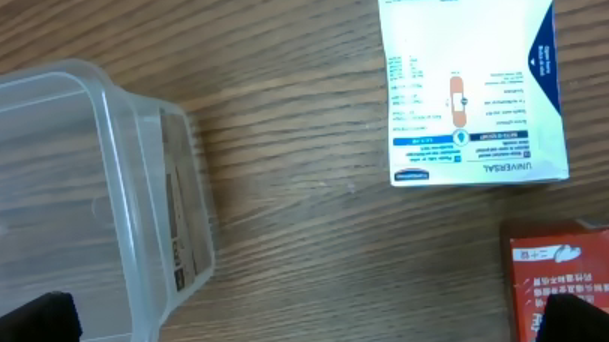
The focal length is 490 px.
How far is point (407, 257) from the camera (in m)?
0.27
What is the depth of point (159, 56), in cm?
30.2
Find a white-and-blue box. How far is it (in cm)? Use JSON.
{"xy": [471, 65], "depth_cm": 22.6}
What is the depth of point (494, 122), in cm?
22.4
